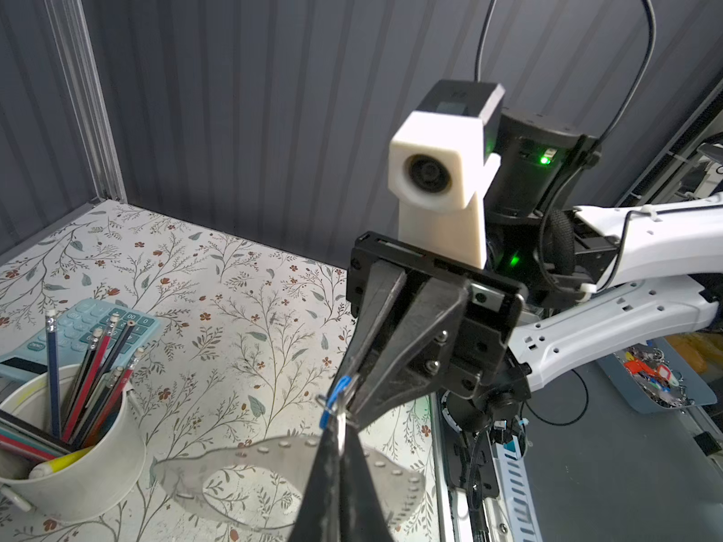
between the surface at x=391, y=363 and the surface at x=284, y=96 which is further from camera
surface at x=284, y=96
Measure how much further back the surface at x=131, y=50 is relative to the surface at x=506, y=228. Use centimeters. Number only.
26.0
I want to know how far the surface at x=30, y=266 is from the camera. Use centimeters. Number only.
44.7
So how far away from us is the surface at x=212, y=240 in this picture, in centimeters? Number only.
61.3
